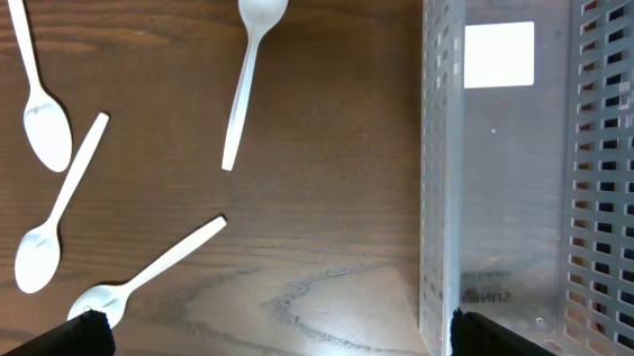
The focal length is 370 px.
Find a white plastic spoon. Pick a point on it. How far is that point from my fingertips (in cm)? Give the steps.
Where the fingertips would meet: pixel (273, 332), depth ~ 9.5 cm
White plastic spoon: pixel (47, 130), depth ~ 29.7 cm
Forward = object depth - fingertip depth = 29.7 - 9.5 = 20.2 cm
Right of the fingertips ~ -18.7 cm
Down from the fingertips ~ -9.3 cm
Total distance = sqrt(forward**2 + right**2 + down**2) = sqrt(20.2**2 + (-18.7)**2 + (-9.3)**2) = 29.1 cm
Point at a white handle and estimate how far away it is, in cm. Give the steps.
Position in the image: (90, 142)
Edge pixels: (50, 222), (105, 113)
Size in pixels = sqrt((105 - 50)**2 + (222 - 113)**2) = 122 px
Actual size ~ 10.3 cm
Depth = focal length * actual size / size in pixels = 370 * 10.3 / 122 = 31.2 cm
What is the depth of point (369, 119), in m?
0.28
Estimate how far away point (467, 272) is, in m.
0.28
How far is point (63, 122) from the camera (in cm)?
29.6
